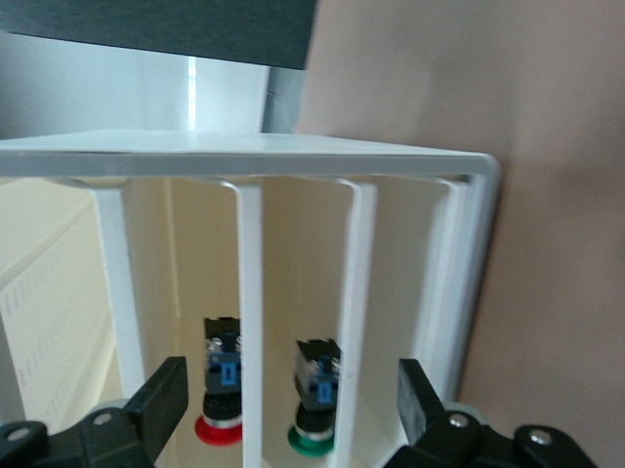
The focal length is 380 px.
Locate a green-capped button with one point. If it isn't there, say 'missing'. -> [318, 395]
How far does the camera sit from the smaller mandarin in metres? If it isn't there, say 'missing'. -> missing
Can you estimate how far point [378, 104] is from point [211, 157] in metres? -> 0.260
